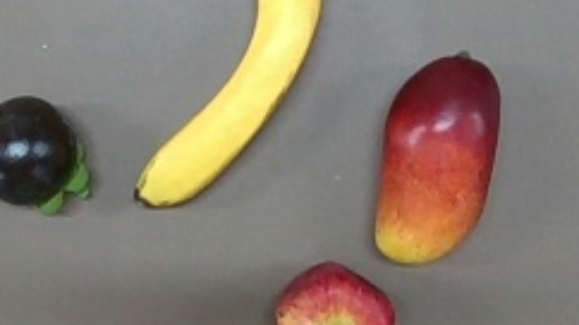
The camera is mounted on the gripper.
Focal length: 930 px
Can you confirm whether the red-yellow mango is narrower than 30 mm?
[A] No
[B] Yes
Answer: A
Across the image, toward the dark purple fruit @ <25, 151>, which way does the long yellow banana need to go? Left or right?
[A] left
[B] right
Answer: A
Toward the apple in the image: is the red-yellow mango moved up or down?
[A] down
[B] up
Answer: A
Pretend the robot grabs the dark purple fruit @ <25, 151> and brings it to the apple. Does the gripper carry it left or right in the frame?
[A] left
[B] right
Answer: B
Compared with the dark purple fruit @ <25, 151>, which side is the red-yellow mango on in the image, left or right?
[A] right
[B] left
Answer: A
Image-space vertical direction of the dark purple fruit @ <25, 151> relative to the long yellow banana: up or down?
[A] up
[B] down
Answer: B
